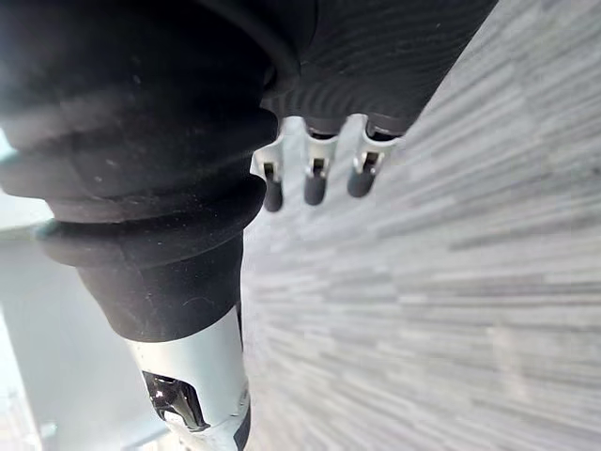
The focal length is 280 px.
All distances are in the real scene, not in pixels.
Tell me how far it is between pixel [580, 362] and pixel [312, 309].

Approx. 98.1 cm

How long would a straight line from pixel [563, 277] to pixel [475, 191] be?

Approx. 20.5 cm

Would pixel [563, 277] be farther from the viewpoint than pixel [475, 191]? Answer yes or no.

No

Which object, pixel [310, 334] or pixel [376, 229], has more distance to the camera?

Pixel [310, 334]

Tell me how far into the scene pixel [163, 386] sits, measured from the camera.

Approx. 7.6 cm

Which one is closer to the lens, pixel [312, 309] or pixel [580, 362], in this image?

Pixel [580, 362]

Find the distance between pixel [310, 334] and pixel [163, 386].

Approx. 145.5 cm

